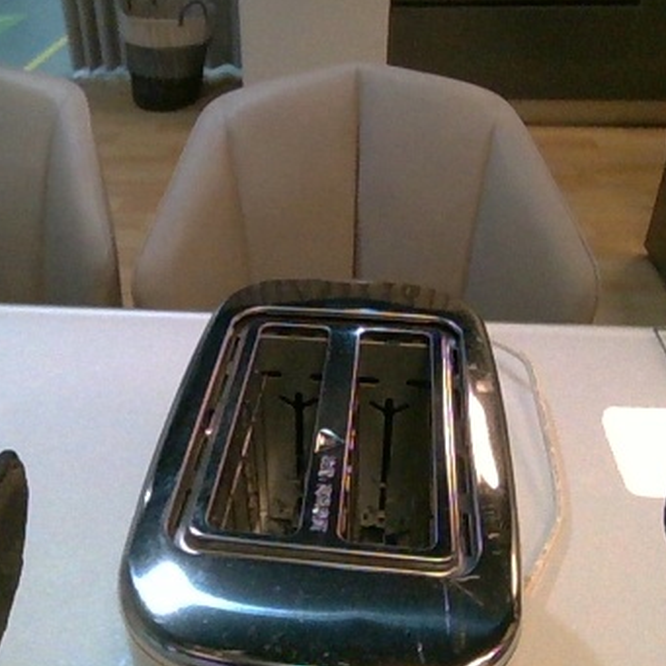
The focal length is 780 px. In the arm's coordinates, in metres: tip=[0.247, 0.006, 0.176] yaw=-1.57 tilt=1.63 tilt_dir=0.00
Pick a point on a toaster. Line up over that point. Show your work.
Toaster: at (331, 506)
Going straight down, the gripper lands: below the picture
Gap right in the picture: about 0.007 m
Gap up in the picture: about 0.163 m
Picture right, in the arm's axes = (cos(yaw), sin(yaw)) = (cos(-1.57), sin(-1.57)) = (0.001, -1.000)
Picture up, in the arm's axes = (-sin(yaw), cos(yaw)) = (1.000, 0.001)
Move = gap right * picture right + gap up * picture up = 0.007 * (0.001, -1.000) + 0.163 * (1.000, 0.001) = (0.163, -0.007) m
Goal = tip + move = (0.247, 0.006) + (0.163, -0.007) = (0.410, -0.001) m
Distance to move = sqrt(0.163^2 + (-0.007)^2) = 0.163 m
Already lined up (within 0.02 m)? 0.163 >= 0.02, so no
